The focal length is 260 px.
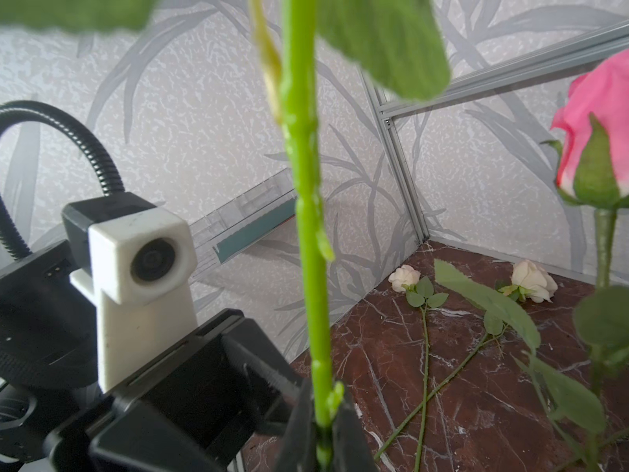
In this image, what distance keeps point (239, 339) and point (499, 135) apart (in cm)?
60.8

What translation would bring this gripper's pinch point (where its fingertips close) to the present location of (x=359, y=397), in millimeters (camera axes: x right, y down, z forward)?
(91, 255, 439)

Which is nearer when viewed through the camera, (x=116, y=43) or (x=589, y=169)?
(x=589, y=169)

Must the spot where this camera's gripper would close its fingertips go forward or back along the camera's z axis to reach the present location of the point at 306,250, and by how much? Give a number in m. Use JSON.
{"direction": "back", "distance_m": 0.032}

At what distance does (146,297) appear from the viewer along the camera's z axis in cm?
11.7

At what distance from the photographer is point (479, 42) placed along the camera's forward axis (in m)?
0.47

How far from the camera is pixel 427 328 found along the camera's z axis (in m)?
0.58

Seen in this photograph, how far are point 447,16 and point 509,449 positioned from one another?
67.3 centimetres

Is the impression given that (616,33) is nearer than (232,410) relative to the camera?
No

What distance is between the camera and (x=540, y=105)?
1.455 feet

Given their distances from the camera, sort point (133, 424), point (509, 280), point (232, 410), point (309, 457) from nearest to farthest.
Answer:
point (309, 457)
point (133, 424)
point (232, 410)
point (509, 280)

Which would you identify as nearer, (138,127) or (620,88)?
(620,88)

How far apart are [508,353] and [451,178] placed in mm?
397

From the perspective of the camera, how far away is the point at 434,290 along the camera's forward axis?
65.4 centimetres

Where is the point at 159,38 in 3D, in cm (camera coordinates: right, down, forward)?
(-29.6, -35.5, 51.8)

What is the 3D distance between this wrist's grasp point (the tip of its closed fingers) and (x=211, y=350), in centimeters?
7.7

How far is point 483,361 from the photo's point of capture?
0.47 metres

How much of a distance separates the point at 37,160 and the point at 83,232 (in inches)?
22.27

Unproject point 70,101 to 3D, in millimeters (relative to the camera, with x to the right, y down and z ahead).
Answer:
(-432, -224, 484)

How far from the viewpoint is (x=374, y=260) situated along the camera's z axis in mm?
840

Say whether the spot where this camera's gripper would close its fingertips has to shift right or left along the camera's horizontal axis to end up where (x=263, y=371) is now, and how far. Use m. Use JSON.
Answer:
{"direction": "left", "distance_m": 0.028}

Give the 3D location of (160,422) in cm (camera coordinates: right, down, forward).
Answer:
(-6.1, 6.9, 10.6)

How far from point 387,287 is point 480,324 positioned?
0.838ft

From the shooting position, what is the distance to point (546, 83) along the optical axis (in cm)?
42.2

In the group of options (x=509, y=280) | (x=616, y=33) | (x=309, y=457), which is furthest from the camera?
(x=509, y=280)

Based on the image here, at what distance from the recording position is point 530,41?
40.9 cm

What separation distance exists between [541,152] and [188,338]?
2.039 feet
